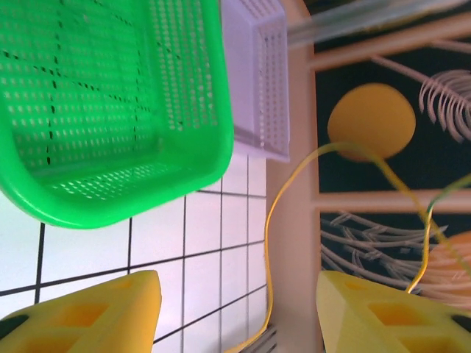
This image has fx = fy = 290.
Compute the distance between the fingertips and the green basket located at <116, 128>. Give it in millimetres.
291
